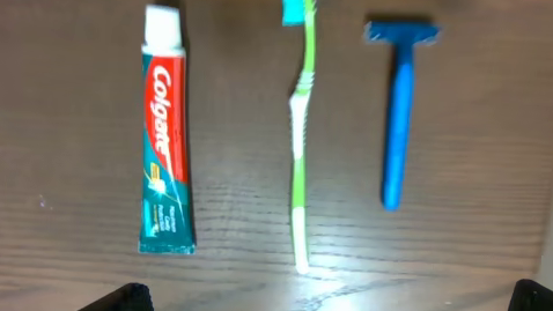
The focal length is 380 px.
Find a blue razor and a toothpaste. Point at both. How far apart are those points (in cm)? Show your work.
Blue razor: pixel (405, 34), depth ≈ 21.4 cm
Toothpaste: pixel (166, 235), depth ≈ 23.1 cm
Offset in the image plane ≈ 18.6 cm
Depth offset = 23.1 − 21.4 = 1.7 cm
Distance = √(offset in the image plane² + depth offset²) = √(18.6² + 1.7²) = 18.7 cm
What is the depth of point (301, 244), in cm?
24.9
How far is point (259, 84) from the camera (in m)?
0.22
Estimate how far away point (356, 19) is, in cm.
21.6
